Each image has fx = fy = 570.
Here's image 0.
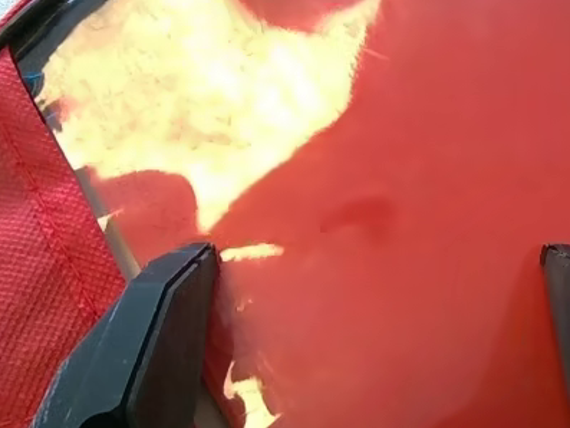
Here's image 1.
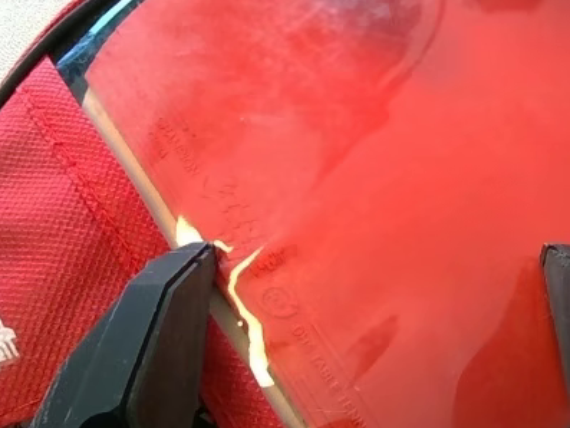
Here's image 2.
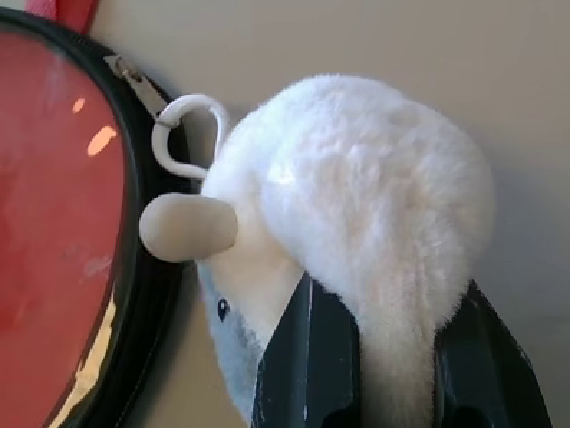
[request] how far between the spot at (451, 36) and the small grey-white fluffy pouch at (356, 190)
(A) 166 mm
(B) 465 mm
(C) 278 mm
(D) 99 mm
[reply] (D)
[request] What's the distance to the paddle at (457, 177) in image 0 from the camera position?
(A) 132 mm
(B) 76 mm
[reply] (A)
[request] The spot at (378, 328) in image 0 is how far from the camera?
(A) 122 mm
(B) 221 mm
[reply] (A)
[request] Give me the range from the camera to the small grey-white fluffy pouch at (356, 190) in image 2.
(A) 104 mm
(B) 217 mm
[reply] (A)
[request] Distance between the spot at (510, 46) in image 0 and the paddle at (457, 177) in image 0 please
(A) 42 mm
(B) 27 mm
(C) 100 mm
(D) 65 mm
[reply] (A)
